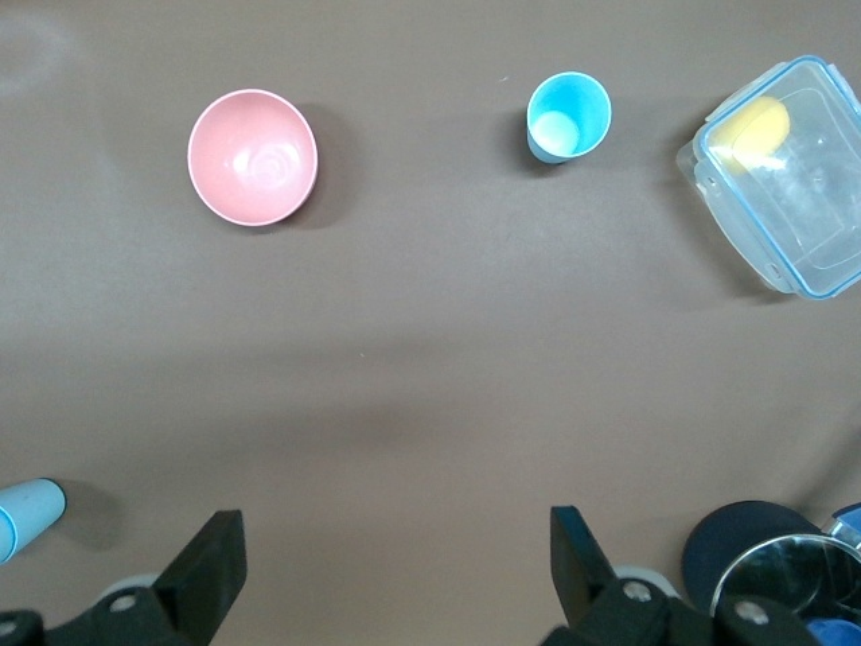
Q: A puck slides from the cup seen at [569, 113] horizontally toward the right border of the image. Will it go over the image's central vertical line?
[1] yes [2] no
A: [2]
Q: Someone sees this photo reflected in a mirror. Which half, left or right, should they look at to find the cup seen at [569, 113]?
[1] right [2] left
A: [2]
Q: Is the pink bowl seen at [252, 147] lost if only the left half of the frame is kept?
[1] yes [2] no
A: [2]
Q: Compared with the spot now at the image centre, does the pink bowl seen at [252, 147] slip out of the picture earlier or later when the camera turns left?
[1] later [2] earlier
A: [1]
